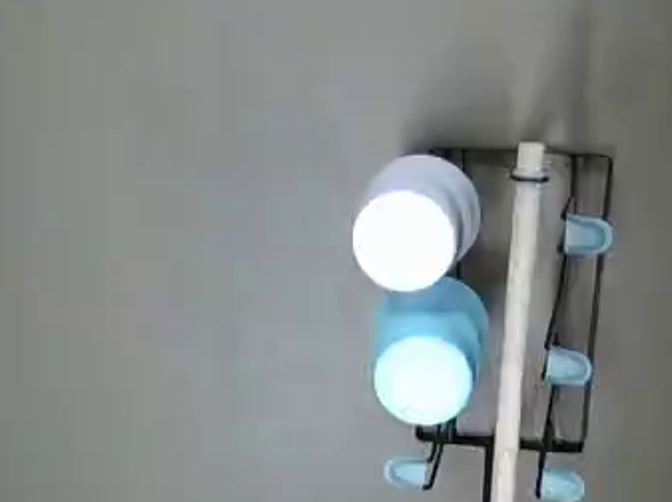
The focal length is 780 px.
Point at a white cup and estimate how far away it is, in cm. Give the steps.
Pixel: (419, 226)
Edges: (373, 181), (453, 261)
Apparent size = √((453 - 373)² + (261 - 181)²) = 113 px
Real size ≈ 6.3 cm
Depth = focal length × real size / apparent size = 780 × 6.3 / 113 = 43.5 cm
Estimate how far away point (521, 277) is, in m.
0.399
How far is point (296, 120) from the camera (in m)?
0.566
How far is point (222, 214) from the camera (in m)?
0.586
